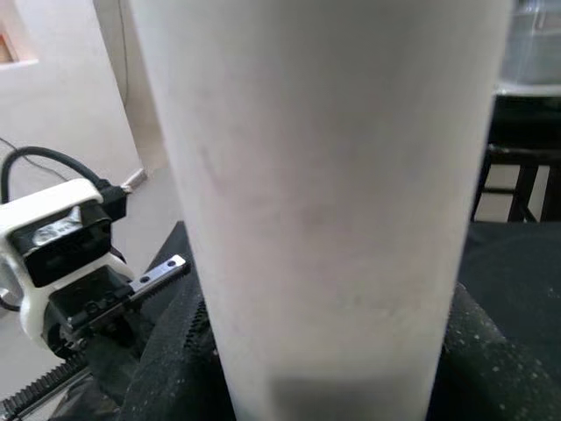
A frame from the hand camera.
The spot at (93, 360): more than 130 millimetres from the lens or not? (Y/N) Y
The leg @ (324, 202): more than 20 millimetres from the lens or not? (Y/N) Y
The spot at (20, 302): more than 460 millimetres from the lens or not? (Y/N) N
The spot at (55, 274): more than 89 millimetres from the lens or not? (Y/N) Y
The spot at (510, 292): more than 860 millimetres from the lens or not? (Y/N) N
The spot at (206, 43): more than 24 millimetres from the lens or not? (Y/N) Y
